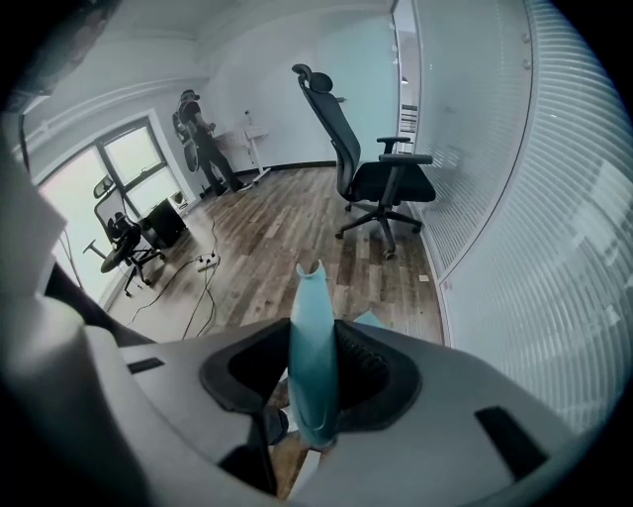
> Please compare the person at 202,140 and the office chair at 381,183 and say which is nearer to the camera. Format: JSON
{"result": "office chair"}
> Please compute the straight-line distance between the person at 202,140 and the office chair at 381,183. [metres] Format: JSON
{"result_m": 2.49}
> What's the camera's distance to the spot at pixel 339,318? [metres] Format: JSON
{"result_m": 0.76}
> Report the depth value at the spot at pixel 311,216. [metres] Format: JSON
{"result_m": 1.47}
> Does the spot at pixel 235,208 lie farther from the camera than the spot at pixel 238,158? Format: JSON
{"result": false}
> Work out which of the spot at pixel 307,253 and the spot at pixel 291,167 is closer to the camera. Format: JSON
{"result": "spot at pixel 307,253"}
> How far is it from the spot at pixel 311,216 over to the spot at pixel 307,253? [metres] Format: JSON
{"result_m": 0.49}
